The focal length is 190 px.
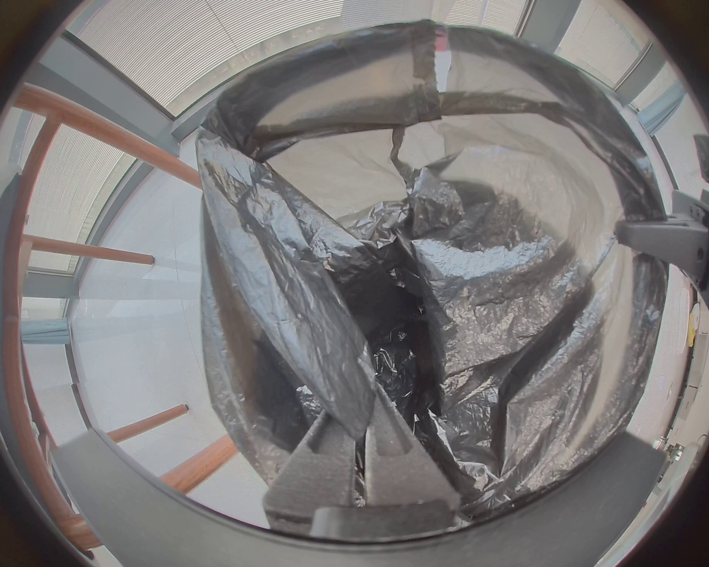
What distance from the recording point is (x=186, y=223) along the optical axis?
0.39m

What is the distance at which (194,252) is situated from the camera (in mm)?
378

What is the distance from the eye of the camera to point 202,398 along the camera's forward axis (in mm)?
355

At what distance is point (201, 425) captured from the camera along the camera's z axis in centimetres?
35.2

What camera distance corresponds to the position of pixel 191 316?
369 millimetres

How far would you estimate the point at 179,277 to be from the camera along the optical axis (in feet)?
1.25

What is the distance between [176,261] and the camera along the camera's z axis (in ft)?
1.26
